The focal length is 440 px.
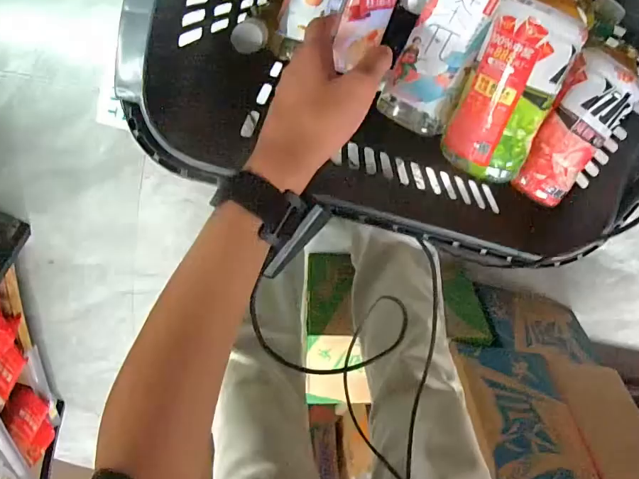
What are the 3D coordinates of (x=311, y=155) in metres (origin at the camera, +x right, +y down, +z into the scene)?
(-0.007, -0.056, 0.290)

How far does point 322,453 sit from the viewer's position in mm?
992

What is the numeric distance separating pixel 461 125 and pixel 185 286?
0.274 m

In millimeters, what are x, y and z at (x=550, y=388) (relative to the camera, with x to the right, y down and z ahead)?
(454, 297, 746)

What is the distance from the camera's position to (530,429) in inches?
25.01

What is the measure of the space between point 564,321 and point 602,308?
17.4 cm

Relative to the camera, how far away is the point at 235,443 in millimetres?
427

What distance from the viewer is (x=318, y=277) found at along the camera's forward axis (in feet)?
2.768

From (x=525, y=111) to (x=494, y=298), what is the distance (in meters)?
0.670

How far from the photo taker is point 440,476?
1.373ft

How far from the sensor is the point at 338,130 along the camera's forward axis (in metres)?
0.298

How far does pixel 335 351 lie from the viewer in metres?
0.787

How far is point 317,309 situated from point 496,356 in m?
0.360

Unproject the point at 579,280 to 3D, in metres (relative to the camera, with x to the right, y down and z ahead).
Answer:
(0.671, 0.098, 0.987)

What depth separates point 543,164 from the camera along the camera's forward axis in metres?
0.401

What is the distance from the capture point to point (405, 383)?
0.536 m
